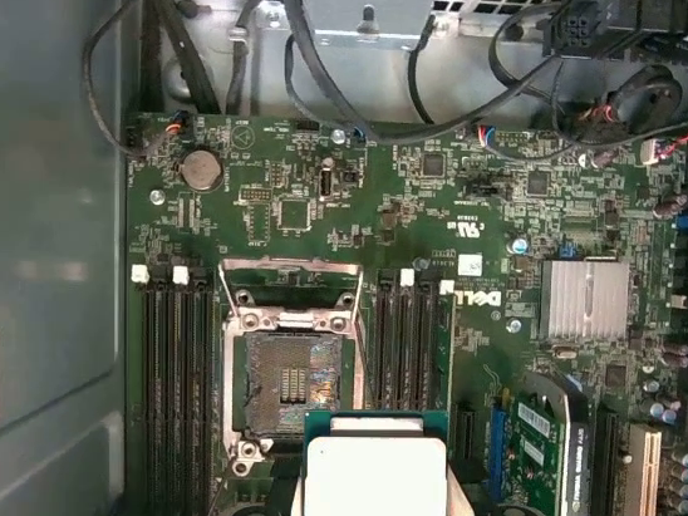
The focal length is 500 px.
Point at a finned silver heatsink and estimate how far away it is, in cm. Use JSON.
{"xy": [585, 293], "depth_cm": 27.0}
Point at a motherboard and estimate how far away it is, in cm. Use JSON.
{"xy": [315, 269], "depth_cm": 27.0}
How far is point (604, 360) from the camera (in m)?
0.283
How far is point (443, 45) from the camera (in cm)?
28.0
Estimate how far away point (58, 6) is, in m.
0.196
